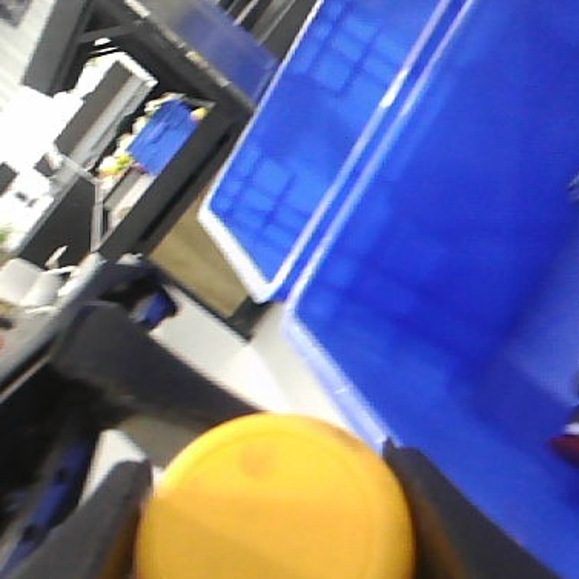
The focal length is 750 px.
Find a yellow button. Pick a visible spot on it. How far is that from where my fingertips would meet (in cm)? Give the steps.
Where the fingertips would meet: at (267, 509), depth ~ 11.7 cm
Yellow button: at (274, 559), depth ~ 9.4 cm
Ahead = object depth - fingertip depth = 9.4 - 11.7 = -2.3 cm
Right of the fingertips ~ 0.1 cm
Down from the fingertips ~ 0.0 cm
Distance = sqrt(ahead**2 + right**2 + down**2) = sqrt((-2.3)**2 + 0.1**2 + 0.0**2) = 2.3 cm
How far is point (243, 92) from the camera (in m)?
0.96
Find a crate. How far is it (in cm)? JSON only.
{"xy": [443, 229], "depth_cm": 53.7}
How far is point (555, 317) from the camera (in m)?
0.53
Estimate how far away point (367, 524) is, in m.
0.10
